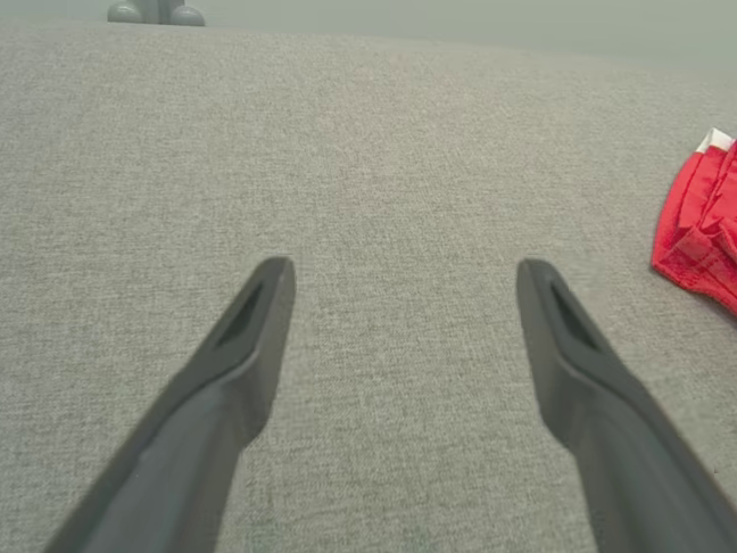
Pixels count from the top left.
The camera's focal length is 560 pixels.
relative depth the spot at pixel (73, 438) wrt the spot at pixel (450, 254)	-6.4cm.
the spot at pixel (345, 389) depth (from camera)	18.6cm.
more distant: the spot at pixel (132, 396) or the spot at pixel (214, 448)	The spot at pixel (132, 396).
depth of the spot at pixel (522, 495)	17.4cm.
